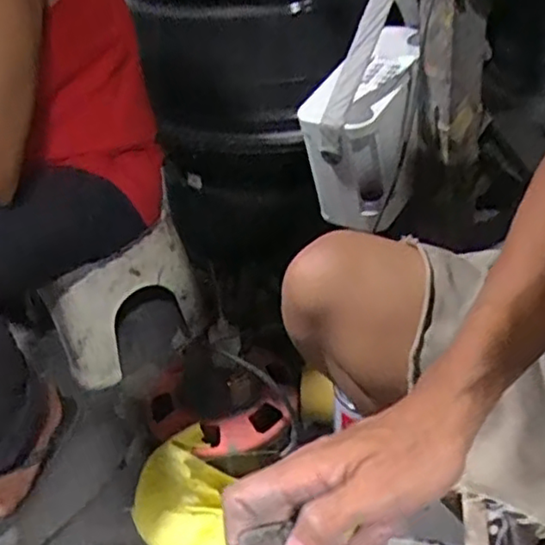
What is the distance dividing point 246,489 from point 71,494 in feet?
1.994

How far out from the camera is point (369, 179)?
0.792 m

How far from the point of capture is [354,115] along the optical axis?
2.346ft

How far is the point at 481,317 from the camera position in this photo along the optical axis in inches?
15.32

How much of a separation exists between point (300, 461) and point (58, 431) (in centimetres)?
67.2

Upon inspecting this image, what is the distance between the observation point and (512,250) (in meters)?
0.414

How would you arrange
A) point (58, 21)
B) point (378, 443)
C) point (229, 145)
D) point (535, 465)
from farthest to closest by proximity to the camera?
point (229, 145), point (58, 21), point (535, 465), point (378, 443)

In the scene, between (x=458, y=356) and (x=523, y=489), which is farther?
(x=523, y=489)

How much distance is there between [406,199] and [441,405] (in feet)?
1.563

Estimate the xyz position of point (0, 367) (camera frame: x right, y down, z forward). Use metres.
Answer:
(-0.289, 0.101, 0.688)

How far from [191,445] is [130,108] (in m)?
0.432

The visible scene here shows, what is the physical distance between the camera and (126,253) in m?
0.924

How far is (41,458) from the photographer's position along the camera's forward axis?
863 millimetres

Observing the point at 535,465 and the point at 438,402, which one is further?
the point at 535,465

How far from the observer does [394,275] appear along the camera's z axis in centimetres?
50.8

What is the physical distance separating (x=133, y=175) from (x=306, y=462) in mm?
603

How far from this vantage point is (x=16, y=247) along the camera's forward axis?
0.687m

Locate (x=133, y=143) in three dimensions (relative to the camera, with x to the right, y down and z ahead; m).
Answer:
(-0.180, -0.166, 0.845)

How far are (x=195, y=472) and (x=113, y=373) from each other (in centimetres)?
29.1

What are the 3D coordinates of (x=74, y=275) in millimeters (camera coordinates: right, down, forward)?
(-274, 4, 902)

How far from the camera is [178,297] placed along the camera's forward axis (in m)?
1.023

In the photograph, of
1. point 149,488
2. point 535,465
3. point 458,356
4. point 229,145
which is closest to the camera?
point 458,356

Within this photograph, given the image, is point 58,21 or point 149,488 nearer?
point 58,21
